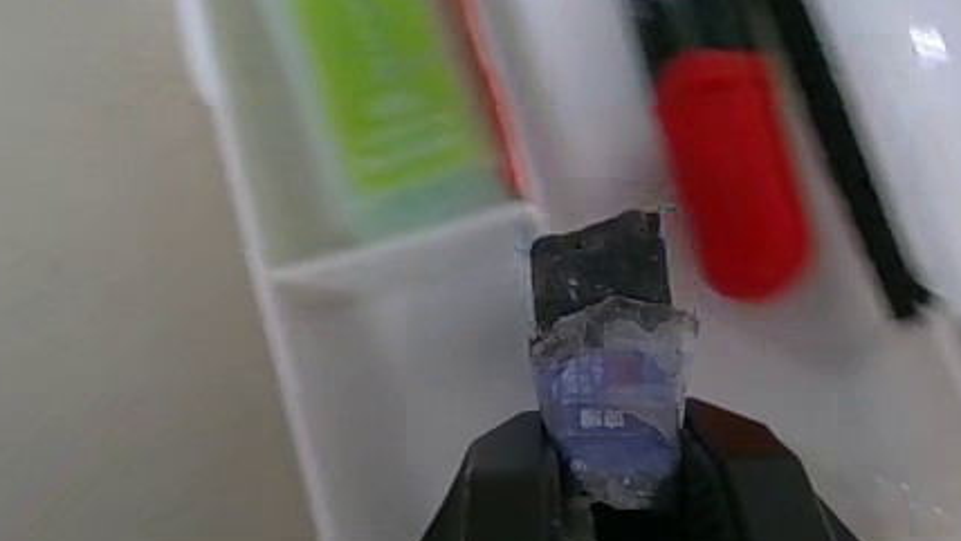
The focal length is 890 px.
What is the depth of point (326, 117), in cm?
12.9
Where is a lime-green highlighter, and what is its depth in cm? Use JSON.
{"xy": [403, 156], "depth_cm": 12.8}
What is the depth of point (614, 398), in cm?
8.7
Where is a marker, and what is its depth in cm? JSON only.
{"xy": [717, 108], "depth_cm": 12.9}
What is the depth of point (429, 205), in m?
0.128
